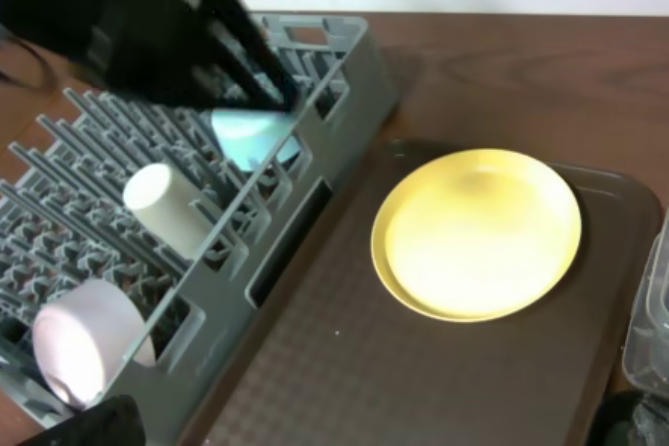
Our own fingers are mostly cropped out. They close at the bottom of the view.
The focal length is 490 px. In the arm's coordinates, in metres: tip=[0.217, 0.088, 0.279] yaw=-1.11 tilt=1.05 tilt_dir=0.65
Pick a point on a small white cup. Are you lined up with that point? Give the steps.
Small white cup: at (88, 325)
Going straight down, the gripper lands: below the picture
Offset right in the picture ≈ -0.308 m
Offset up in the picture ≈ 0.153 m
Picture right, in the arm's axes = (cos(yaw), sin(yaw)) = (cos(-1.11), sin(-1.11)) = (0.445, -0.896)
Picture up, in the arm's axes = (-sin(yaw), cos(yaw)) = (0.896, 0.445)
Move = offset right * picture right + offset up * picture up = -0.308 * (0.445, -0.896) + 0.153 * (0.896, 0.445) = (0.000, 0.344) m
New position = tip + move = (0.217, 0.088) + (0.000, 0.344) = (0.217, 0.432) m
Length of the move = sqrt(0.000^2 + 0.344^2) = 0.344 m
Lined up (within 0.02 m)? 0.344 >= 0.02, so no
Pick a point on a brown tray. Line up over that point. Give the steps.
Brown tray: at (390, 422)
Going straight down, the gripper lands: below the picture
Offset right in the picture ≈ -0.085 m
Offset up in the picture ≈ 0.087 m
Picture right, in the arm's axes = (cos(yaw), sin(yaw)) = (cos(-1.11), sin(-1.11)) = (0.445, -0.896)
Picture up, in the arm's axes = (-sin(yaw), cos(yaw)) = (0.896, 0.445)
Move = offset right * picture right + offset up * picture up = -0.085 * (0.445, -0.896) + 0.087 * (0.896, 0.445) = (0.040, 0.115) m
New position = tip + move = (0.217, 0.088) + (0.040, 0.115) = (0.257, 0.203) m
Length of the move = sqrt(0.040^2 + 0.115^2) = 0.122 m
Lined up already (within 0.02 m)? 0.122 >= 0.02, so no
